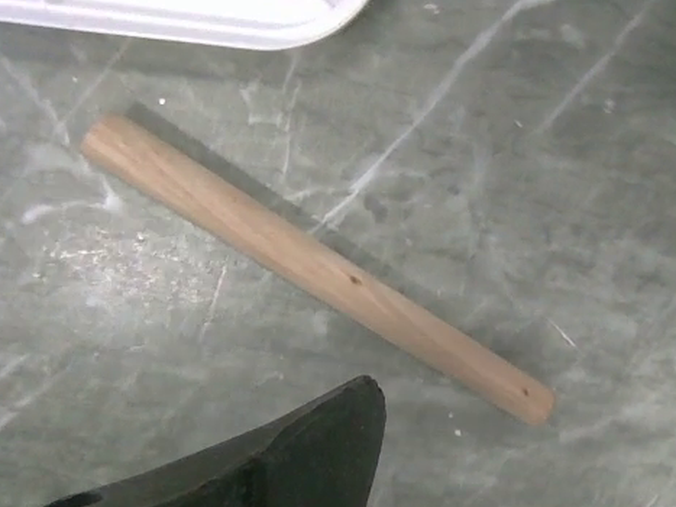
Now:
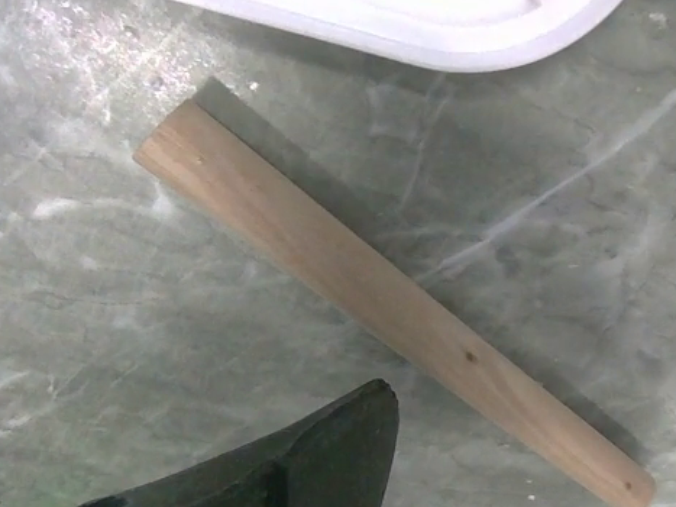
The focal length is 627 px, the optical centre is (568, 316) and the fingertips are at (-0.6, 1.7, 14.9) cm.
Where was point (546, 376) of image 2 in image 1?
[436, 307]
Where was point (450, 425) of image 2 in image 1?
[367, 364]
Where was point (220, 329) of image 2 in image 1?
[167, 298]
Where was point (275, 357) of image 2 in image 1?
[213, 317]
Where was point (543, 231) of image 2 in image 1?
[395, 179]
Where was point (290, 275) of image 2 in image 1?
[215, 244]
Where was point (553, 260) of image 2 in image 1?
[410, 202]
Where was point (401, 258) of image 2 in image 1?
[294, 217]
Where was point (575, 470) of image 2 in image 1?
[495, 399]
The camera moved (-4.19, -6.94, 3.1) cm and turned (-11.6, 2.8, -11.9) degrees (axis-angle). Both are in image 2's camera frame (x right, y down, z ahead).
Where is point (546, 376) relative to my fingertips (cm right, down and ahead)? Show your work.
Same point in image 1: (436, 307)
Lens distortion: small
Corrected for the turn = (436, 307) rotated by (11.6, -2.8, 11.9) degrees = (418, 146)
Parallax in y = 146 - 376 = -230 px
Pixels from centre = 146 - 316 = -170 px
Depth = (focal length * move down - pixels from centre * move ahead) / parallax = (627 * (-6.94) - (-170) * 3.1) / (-230) = (-4351.38 - (-527)) / (-230) = -3824.38 / (-230) = 16.6 cm
Right of the camera = (x - centre x) * depth / focal length = (546 - 568) * 16.6 / 627 = -0.6 cm
Down from the camera = (y - centre y) * depth / focal length = (376 - 316) * 16.6 / 627 = 1.6 cm
Offset = (right, down, depth) - fingertips = (-0.6, 1.6, 16.6) - (-0.6, 1.7, 14.9) = (0.0, -0.1, 1.7) cm
Between the fingers? maybe
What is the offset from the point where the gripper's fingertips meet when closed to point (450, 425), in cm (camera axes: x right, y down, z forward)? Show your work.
Same point in image 1: (367, 364)
Lens distortion: small
Corrected for the turn = (367, 364) rotated by (11.6, -2.8, 11.9) degrees = (338, 190)
Parallax in y = 190 - 425 = -235 px
Pixels from centre = 190 - 316 = -126 px
Depth = (focal length * move down - pixels from centre * move ahead) / parallax = (627 * (-6.94) - (-126) * 3.1) / (-235) = (-4351.38 - (-390.6)) / (-235) = -3960.78 / (-235) = 16.9 cm
Right of the camera = (x - centre x) * depth / focal length = (450 - 568) * 16.9 / 627 = -3.2 cm
Down from the camera = (y - centre y) * depth / focal length = (425 - 316) * 16.9 / 627 = 2.9 cm
Offset = (right, down, depth) - fingertips = (-3.2, 2.9, 16.9) - (-0.6, 1.7, 14.9) = (-2.6, 1.2, 2.0) cm
Between the fingers? no
